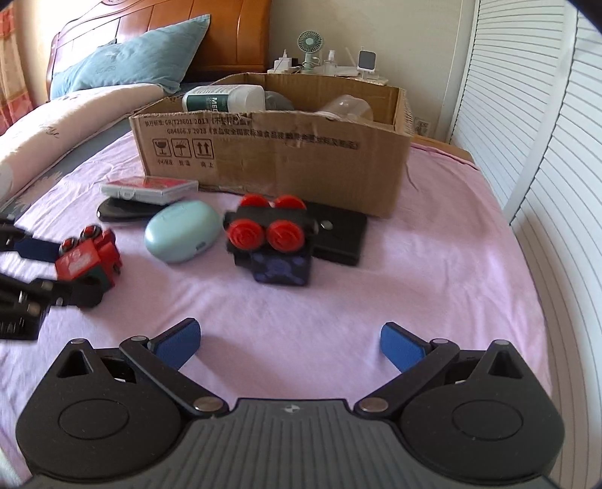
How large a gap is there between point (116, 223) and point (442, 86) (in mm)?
1329

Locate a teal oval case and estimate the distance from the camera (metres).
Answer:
[182, 234], 0.178 metres

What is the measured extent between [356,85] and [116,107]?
2.424ft

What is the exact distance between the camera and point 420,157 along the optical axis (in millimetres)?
325

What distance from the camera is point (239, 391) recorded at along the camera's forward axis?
128mm

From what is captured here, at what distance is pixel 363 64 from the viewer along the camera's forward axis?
2.731 ft

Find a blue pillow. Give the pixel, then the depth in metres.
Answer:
[127,60], 0.775 metres

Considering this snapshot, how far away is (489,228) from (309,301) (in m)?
0.194

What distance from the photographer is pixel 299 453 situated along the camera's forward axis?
43 mm

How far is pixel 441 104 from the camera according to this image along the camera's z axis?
100.9cm

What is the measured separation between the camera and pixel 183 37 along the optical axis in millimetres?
800

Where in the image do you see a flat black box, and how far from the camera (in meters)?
(340,236), 0.198 meters

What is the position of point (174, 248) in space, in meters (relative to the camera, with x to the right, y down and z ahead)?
(-0.079, -0.007, 0.177)

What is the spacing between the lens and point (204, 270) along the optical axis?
184 millimetres

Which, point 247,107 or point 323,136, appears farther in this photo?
point 247,107

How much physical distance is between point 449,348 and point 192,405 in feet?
0.269

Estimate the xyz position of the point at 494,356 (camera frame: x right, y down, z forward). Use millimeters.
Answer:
(66, 32, 69)

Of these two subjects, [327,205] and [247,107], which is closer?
[327,205]

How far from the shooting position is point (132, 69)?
779 millimetres

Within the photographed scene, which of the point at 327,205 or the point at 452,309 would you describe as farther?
the point at 327,205
